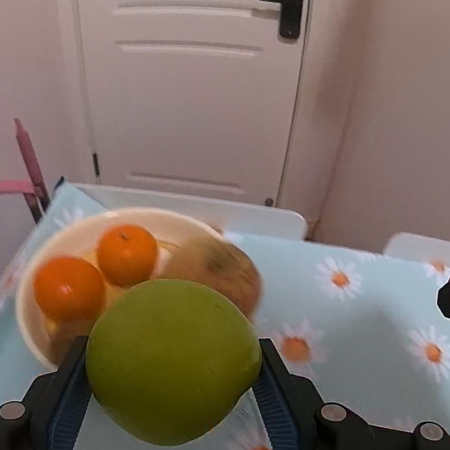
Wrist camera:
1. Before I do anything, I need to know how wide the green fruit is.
4.6 cm
